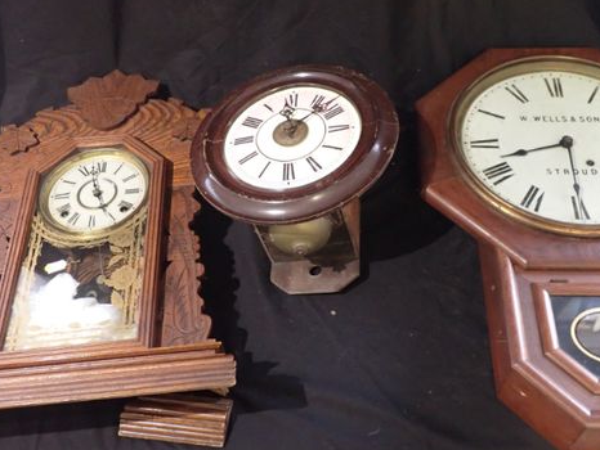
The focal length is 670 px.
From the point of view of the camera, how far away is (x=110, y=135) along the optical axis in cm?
121

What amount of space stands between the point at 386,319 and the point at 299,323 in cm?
14

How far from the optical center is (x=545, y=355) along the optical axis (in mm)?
851

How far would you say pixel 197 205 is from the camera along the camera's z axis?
1.12 metres

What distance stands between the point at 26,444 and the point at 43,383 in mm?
139

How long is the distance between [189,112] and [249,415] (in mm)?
547

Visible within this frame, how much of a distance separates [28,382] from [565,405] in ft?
2.37

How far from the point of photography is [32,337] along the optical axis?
1.01 metres

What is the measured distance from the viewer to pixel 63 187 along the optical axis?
1.18 meters

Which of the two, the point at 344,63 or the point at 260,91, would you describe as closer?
the point at 260,91

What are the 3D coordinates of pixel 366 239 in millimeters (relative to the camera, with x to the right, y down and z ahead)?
(116, 26, 1160)

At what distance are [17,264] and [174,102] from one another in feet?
1.28

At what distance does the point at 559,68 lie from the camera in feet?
3.63

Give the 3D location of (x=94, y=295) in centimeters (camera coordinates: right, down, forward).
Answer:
(-31, 11, 104)

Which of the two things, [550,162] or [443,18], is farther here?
[443,18]

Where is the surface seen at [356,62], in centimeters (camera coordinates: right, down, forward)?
(11, -31, 126)

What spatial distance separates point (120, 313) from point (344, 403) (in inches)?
14.1

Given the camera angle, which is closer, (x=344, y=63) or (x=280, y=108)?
(x=280, y=108)

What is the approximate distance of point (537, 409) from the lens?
2.91ft

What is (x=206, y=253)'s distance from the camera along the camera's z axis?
1.18 meters

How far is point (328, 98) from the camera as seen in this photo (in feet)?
3.39
